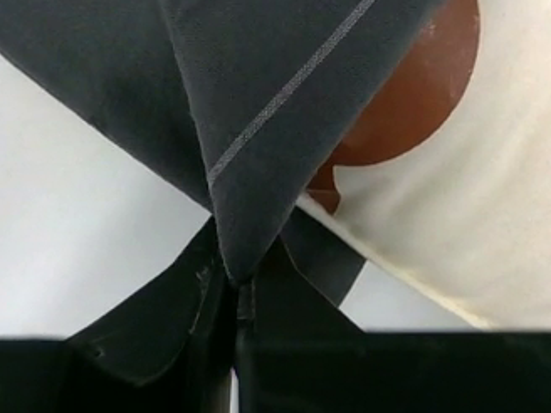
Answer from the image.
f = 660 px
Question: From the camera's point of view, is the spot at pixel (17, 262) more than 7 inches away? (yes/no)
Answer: Yes.

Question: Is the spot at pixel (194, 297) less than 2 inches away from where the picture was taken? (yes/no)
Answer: No.

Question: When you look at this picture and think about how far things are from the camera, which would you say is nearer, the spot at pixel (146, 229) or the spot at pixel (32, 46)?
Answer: spot at pixel (32, 46)

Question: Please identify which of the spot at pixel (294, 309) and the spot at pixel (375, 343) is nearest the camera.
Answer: spot at pixel (375, 343)

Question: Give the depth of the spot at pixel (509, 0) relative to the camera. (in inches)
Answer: 9.4

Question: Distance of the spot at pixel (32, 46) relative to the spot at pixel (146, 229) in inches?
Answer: 4.0

